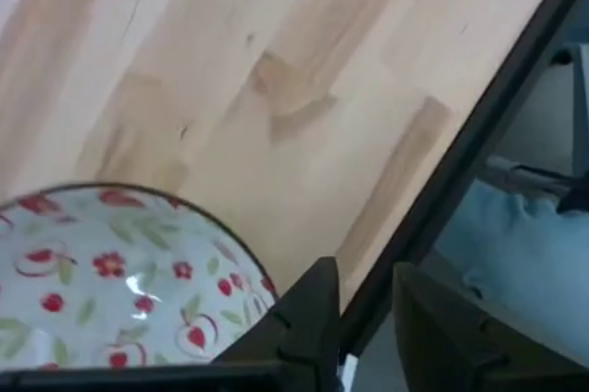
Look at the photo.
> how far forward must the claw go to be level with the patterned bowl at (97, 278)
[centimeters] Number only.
7.1
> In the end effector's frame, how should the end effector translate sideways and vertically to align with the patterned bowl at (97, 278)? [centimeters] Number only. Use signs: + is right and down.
-11.4, 4.1
